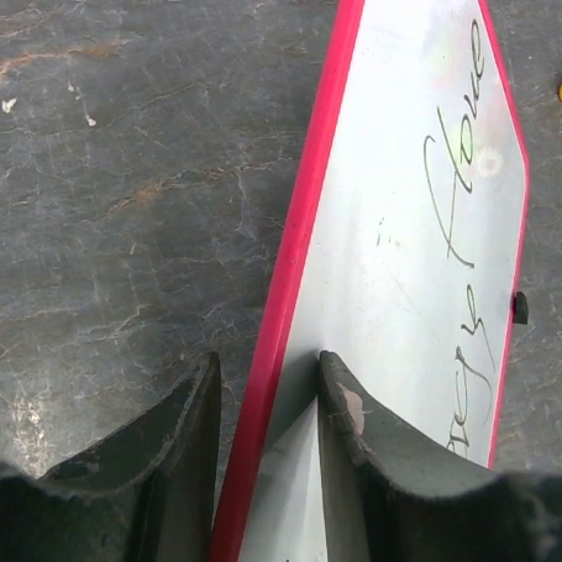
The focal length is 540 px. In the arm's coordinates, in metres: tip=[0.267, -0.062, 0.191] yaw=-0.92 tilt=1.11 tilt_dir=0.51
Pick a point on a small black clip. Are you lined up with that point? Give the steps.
Small black clip: at (519, 303)
Where the gripper would land, going straight down: (268, 364)
Offset right in the picture ≈ 0.231 m
Offset up in the picture ≈ 0.061 m
Picture right, in the arm's axes = (cos(yaw), sin(yaw)) = (cos(-0.92), sin(-0.92)) = (0.606, -0.796)
Picture up, in the arm's axes = (-sin(yaw), cos(yaw)) = (0.796, 0.606)
Move = offset right × picture right + offset up × picture up = 0.231 × (0.606, -0.796) + 0.061 × (0.796, 0.606) = (0.189, -0.147) m
New position = tip + move = (0.267, -0.062) + (0.189, -0.147) = (0.456, -0.209) m
Distance to move = √(0.189² + (-0.147)²) = 0.239 m
Lined up (within 0.02 m)? 0.239 ≥ 0.02, so no
